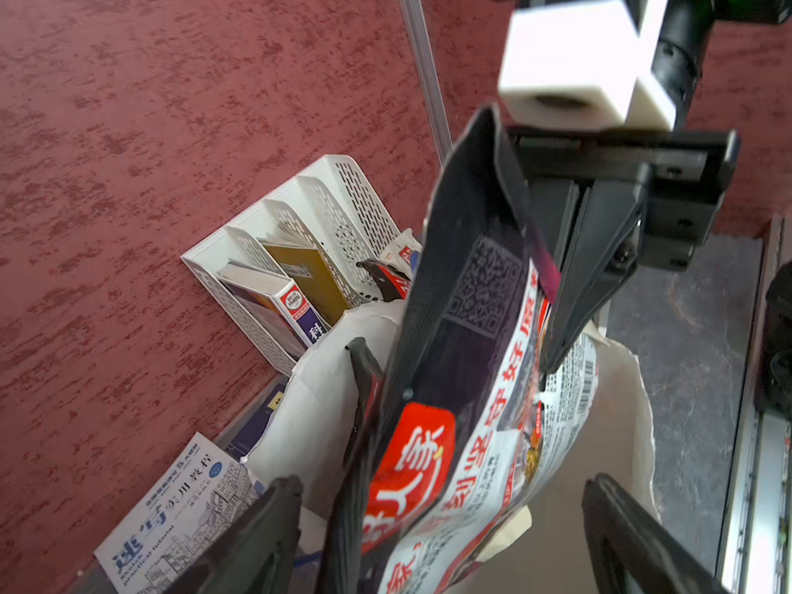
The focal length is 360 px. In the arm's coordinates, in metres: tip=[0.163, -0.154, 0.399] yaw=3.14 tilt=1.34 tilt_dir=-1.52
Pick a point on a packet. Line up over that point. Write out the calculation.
Packet: pixel (466, 393)
Where the gripper would land: (442, 493)
Offset right in the image ≈ 0.012 m
Offset up in the image ≈ 0.012 m
Image right, in the arm's axes = (cos(yaw), sin(yaw)) = (cos(3.14), sin(3.14)) = (-1.000, 0.002)
Image up, in the arm's axes = (-sin(yaw), cos(yaw)) = (-0.002, -1.000)
Move = offset right * image right + offset up * image up = 0.012 * (-1.000, 0.002) + 0.012 * (-0.002, -1.000) = (-0.012, -0.012) m
Target = tip + move = (0.163, -0.154) + (-0.012, -0.012) = (0.151, -0.166) m
Distance to move = sqrt((-0.012)^2 + (-0.012)^2) = 0.017 m
Lined up already (within 0.02 m)? 0.017 < 0.02, so yes
